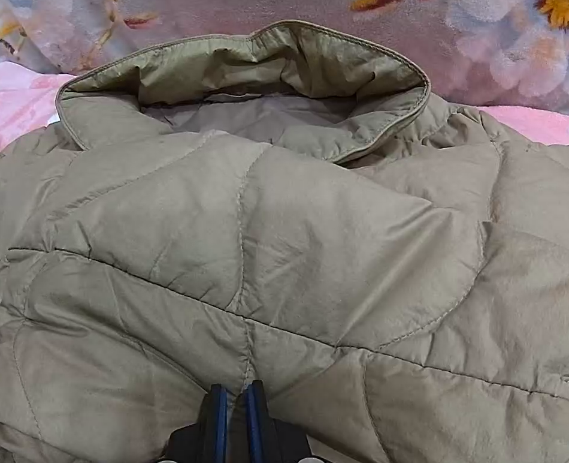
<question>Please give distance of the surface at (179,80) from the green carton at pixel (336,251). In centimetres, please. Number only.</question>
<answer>No green carton in this image</answer>
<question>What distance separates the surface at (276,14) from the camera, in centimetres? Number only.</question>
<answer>32.6</answer>
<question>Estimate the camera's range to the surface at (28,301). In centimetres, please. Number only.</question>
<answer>11.5</answer>
